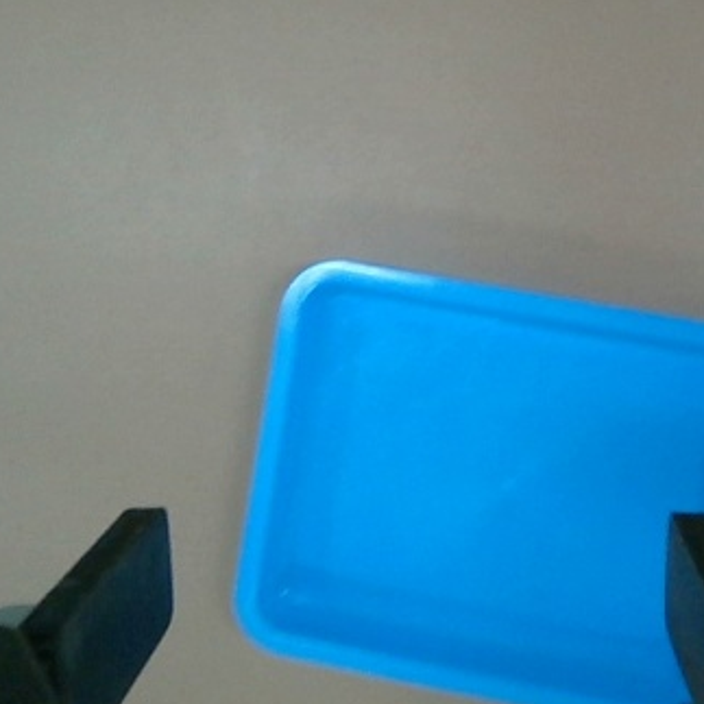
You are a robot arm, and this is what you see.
The side offset from the fingertips to the blue tray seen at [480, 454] works out to 0.6 in to the right.
The approach depth from the fingertips to the blue tray is about 15.8 in.
